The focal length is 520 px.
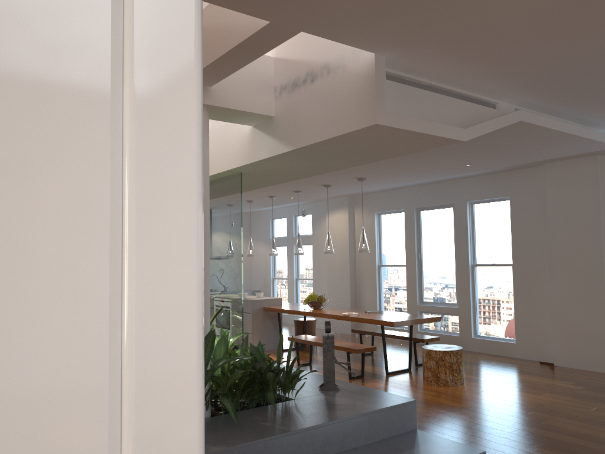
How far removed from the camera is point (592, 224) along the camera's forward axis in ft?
21.7

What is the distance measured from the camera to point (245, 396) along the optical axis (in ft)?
12.9

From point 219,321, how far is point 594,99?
381cm

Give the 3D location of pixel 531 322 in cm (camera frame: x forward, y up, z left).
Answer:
(736, -134, -322)

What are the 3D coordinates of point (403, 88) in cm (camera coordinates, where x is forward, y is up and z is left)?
(357, 94, -69)

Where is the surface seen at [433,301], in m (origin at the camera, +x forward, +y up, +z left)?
(8.85, -1.25, -2.21)

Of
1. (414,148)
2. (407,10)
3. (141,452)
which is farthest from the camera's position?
(414,148)

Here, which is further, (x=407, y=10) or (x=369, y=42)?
(x=369, y=42)

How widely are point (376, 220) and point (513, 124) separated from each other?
5.70 metres

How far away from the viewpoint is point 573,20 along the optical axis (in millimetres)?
2825

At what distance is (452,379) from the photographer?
5.91 meters

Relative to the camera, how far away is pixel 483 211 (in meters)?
8.16

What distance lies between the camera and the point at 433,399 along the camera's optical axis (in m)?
5.38

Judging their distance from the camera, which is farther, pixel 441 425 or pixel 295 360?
pixel 441 425

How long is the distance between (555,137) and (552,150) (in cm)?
64

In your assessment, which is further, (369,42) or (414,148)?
(414,148)

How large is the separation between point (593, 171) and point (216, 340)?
5.25m

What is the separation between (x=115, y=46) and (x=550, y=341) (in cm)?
793

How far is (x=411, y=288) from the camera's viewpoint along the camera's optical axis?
30.0 ft

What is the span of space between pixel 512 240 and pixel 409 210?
2041 millimetres

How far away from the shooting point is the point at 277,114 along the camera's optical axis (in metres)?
4.08

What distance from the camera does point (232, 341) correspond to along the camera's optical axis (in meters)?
4.48

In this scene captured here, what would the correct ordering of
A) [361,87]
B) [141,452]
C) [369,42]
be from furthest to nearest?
[361,87]
[369,42]
[141,452]
